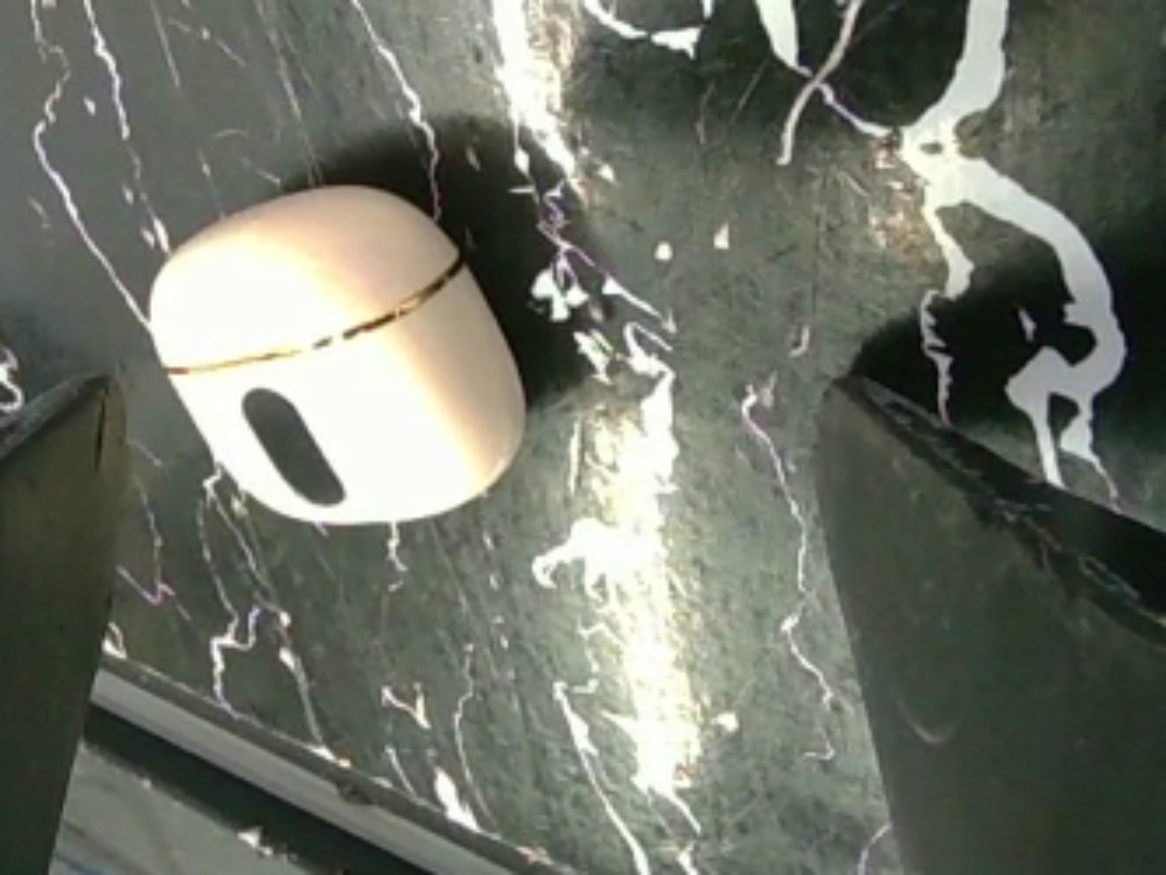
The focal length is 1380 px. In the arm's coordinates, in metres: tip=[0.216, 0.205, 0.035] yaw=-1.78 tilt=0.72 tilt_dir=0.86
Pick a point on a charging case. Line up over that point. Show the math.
Charging case: pixel (327, 334)
Where the gripper would land: (591, 304)
Error right in the image ≈ -0.022 m
Error up in the image ≈ -0.001 m
Image right, in the arm's axes = (cos(yaw), sin(yaw)) = (cos(-1.78), sin(-1.78)) = (-0.208, -0.978)
Image up, in the arm's axes = (-sin(yaw), cos(yaw)) = (0.978, -0.208)
Move = error right × image right + error up × image up = -0.022 × (-0.208, -0.978) + (-0.001) × (0.978, -0.208) = (0.004, 0.022) m
Goal = tip + move = (0.216, 0.205) + (0.004, 0.022) = (0.220, 0.227) m
Length of the move = √(0.004² + 0.022²) = 0.022 m
Lined up to begin with (within 0.02 m)? 0.022 ≥ 0.02, so no
